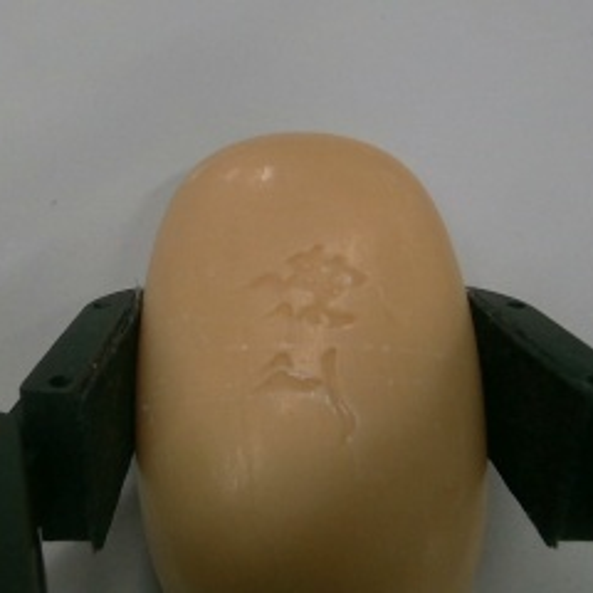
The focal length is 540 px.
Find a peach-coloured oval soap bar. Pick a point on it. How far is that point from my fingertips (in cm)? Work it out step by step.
Where the fingertips would meet: pixel (290, 332), depth ≈ 11.4 cm
Peach-coloured oval soap bar: pixel (312, 421), depth ≈ 7.0 cm
Forward = object depth - fingertip depth = 7.0 - 11.4 = -4.4 cm
Right of the fingertips ≈ -0.1 cm
Down from the fingertips ≈ 0.9 cm
Distance = √(forward² + right² + down²) = √((-4.4)² + (-0.1)² + 0.9²) = 4.5 cm
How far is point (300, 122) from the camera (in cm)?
13.0
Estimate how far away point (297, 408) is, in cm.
7.0
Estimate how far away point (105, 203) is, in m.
0.12
